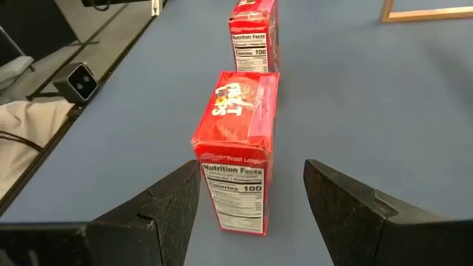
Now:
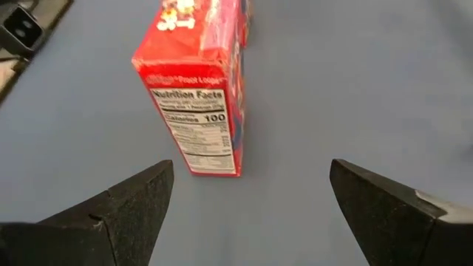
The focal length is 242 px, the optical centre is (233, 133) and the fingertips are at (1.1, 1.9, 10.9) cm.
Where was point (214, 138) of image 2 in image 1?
[249, 203]
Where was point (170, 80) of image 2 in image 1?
[219, 158]
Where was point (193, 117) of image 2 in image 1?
[233, 187]
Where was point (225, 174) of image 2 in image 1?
[252, 233]
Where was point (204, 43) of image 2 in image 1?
[250, 130]
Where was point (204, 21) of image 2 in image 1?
[250, 109]
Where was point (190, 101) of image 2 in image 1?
[233, 175]
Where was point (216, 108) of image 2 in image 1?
[255, 181]
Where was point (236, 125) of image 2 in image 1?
[268, 193]
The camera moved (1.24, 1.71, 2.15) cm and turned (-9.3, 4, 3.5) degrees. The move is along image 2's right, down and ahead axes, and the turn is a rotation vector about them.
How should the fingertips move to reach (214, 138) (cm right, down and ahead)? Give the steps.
In image 1: (249, 203)
Lens distortion: small
Without the rotation = (249, 203) rotated by (9.3, -4, -3.5) degrees = (235, 161)
Shift in y = 161 − 138 = 23 px
Pixels from centre = 161 − 133 = 28 px
Depth = (focal length × move down − pixels from centre × move ahead) / shift = (242 × 1.71 − 28 × 2.15) / 23 = (413.82 − 60.2) / 23 = 353.62 / 23 = 15.4 cm
Right of the camera = (x − centre x) × depth / focal length = (214 − 233) × 15.4 / 242 = -1.2 cm
Down from the camera = (y − centre y) × depth / focal length = (138 − 133) × 15.4 / 242 = 0.3 cm
From the fingertips = (right, down, depth) − fingertips = (-1.2, 0.3, 15.4) − (1.1, 1.9, 10.9) = (-2.3, -1.6, 4.5) cm
Between the fingers? no
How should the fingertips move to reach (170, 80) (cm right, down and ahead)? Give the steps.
In image 1: (219, 158)
Lens distortion: small
Without the rotation = (219, 158) rotated by (9.3, -4, -3.5) degrees = (202, 120)
Shift in y = 120 − 80 = 40 px
Pixels from centre = 120 − 133 = -13 px
Depth = (focal length × move down − pixels from centre × move ahead) / shift = (242 × 1.71 − (-13) × 2.15) / 40 = (413.82 − (-27.95)) / 40 = 441.77 / 40 = 11.0 cm
Right of the camera = (x − centre x) × depth / focal length = (170 − 233) × 11.0 / 242 = -2.9 cm
Down from the camera = (y − centre y) × depth / focal length = (80 − 133) × 11.0 / 242 = -2.4 cm
From the fingertips = (right, down, depth) − fingertips = (-2.9, -2.4, 11.0) − (1.1, 1.9, 10.9) = (-4.0, -4.3, 0.1) cm
Between the fingers? no
